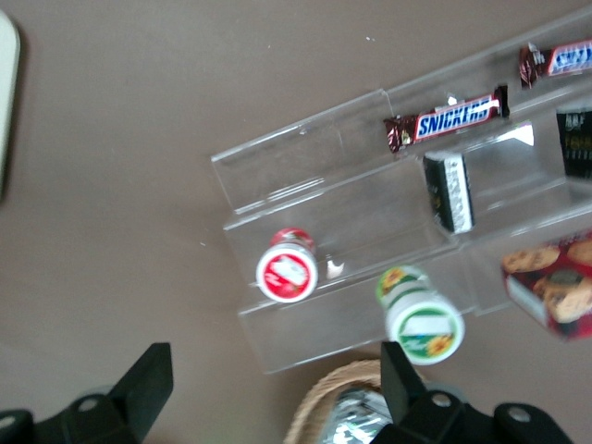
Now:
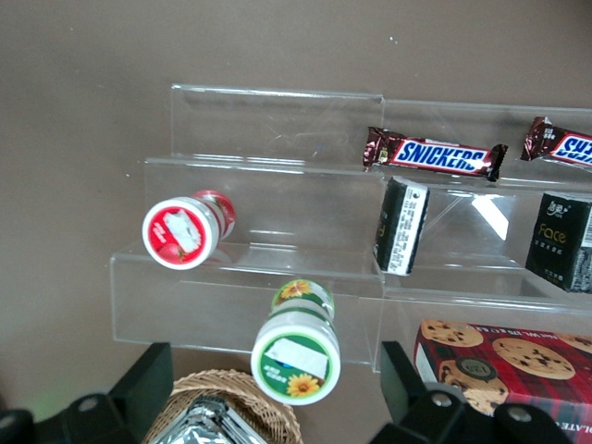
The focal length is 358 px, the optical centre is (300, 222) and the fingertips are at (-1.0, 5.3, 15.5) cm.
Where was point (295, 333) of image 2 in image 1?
[416, 310]
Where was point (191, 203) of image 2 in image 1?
[287, 247]
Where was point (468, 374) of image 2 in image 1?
[560, 284]
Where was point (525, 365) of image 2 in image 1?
out of view
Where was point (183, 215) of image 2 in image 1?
[285, 259]
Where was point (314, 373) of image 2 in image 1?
[444, 331]
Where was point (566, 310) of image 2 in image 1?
out of view
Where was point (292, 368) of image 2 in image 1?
[425, 336]
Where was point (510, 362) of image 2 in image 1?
[588, 262]
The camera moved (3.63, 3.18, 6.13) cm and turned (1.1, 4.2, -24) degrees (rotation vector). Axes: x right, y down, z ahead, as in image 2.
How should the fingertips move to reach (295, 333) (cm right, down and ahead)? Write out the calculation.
In image 1: (416, 310)
Lens distortion: small
With the camera's turn undone = (416, 310) rotated by (-1.1, -4.2, 24) degrees = (343, 349)
Disparity in x = 343 - 295 = 48 px
Pixels from centre = 343 - 300 = 43 px
Depth = (focal length · move right - pixels from centre · move ahead) / disparity = (358 · 3.63 - 43 · 6.13) / 48 = (1299.54 - 263.59) / 48 = 1035.95 / 48 = 21.6 cm
Right of the camera = (x - centre x) · depth / focal length = (295 - 300) · 21.6 / 358 = -0.3 cm
Down from the camera = (y - centre y) · depth / focal length = (333 - 222) · 21.6 / 358 = 6.7 cm
Offset = (right, down, depth) - fingertips = (-0.3, 6.7, 21.6) - (-1.0, 5.3, 15.5) = (0.7, 1.4, 6.1) cm
Would closing now pinch that exact spot? no
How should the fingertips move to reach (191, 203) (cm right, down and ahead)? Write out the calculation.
In image 1: (287, 247)
Lens distortion: small
With the camera's turn undone = (287, 247) rotated by (-1.1, -4.2, 24) degrees = (251, 241)
Disparity in x = 251 - 191 = 60 px
Pixels from centre = 251 - 300 = -49 px
Depth = (focal length · move right - pixels from centre · move ahead) / disparity = (358 · 3.63 - (-49) · 6.13) / 60 = (1299.54 - (-300.37)) / 60 = 1599.91 / 60 = 26.7 cm
Right of the camera = (x - centre x) · depth / focal length = (191 - 300) · 26.7 / 358 = -8.1 cm
Down from the camera = (y - centre y) · depth / focal length = (203 - 222) · 26.7 / 358 = -1.4 cm
Offset = (right, down, depth) - fingertips = (-8.1, -1.4, 26.7) - (-1.0, 5.3, 15.5) = (-7.1, -6.7, 11.2) cm
Would closing now pinch that exact spot? no
